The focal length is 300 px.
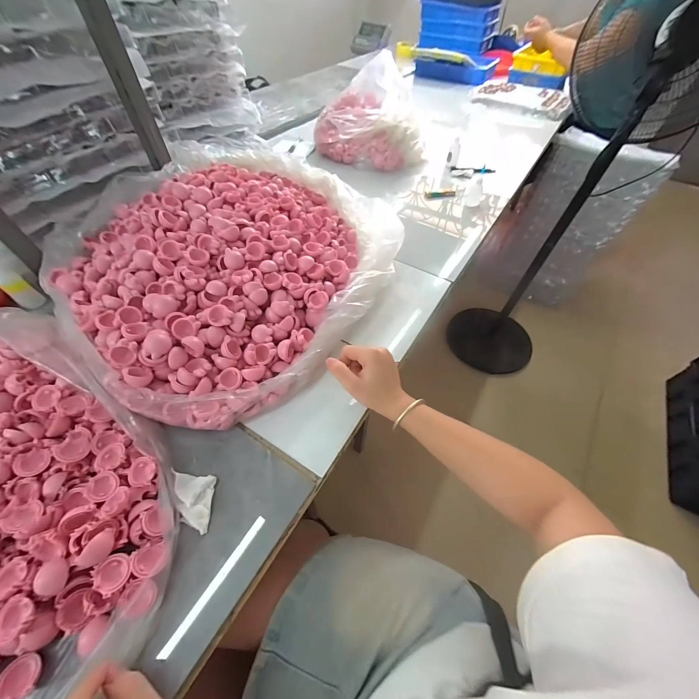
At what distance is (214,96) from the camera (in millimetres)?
738

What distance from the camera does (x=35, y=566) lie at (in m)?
0.273

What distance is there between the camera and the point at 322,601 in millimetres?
360

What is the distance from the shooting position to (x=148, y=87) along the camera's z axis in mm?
553

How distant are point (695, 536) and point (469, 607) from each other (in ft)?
4.042

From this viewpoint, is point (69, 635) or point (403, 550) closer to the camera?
point (69, 635)

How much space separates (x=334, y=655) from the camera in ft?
1.106

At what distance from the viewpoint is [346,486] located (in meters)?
1.050

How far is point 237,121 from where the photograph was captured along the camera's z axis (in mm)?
797

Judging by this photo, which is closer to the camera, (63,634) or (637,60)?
(63,634)

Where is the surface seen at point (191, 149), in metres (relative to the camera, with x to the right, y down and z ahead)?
(-0.319, -0.403, 0.607)

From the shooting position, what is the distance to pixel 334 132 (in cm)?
86.9

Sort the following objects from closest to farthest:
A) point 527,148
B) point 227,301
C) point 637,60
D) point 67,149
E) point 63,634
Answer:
point 63,634 < point 227,301 < point 67,149 < point 637,60 < point 527,148

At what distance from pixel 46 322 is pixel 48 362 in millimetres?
99

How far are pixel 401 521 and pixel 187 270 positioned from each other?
0.985m

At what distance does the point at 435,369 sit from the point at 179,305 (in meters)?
1.157

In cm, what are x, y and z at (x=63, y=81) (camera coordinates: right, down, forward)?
(-44.0, -41.3, 46.4)

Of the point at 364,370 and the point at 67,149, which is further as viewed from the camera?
the point at 67,149

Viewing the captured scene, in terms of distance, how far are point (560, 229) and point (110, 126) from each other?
122.3 cm

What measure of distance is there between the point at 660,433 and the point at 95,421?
171.0 cm

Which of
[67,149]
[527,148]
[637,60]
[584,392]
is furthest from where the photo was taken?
[527,148]

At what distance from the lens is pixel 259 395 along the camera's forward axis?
38.1cm

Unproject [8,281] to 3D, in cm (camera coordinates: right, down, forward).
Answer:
(-56.3, -11.3, 49.7)
